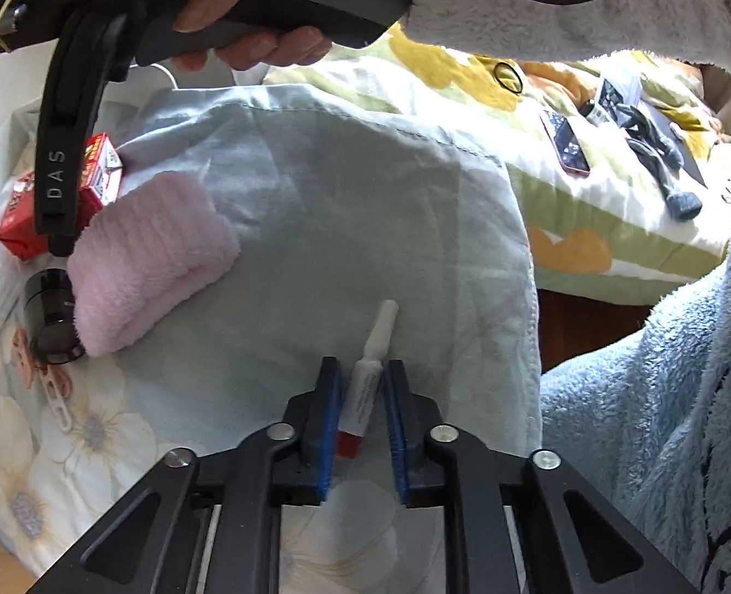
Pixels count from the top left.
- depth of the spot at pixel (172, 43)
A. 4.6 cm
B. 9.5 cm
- B
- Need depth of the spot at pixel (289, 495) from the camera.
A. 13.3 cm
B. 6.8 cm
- B
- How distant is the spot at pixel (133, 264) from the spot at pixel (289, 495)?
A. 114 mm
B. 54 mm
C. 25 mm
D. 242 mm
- A
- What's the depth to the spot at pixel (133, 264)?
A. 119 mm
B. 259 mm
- A
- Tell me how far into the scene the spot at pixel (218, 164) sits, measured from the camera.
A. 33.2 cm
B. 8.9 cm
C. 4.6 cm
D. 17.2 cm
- D
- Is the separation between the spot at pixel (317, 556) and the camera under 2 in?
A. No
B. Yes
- A
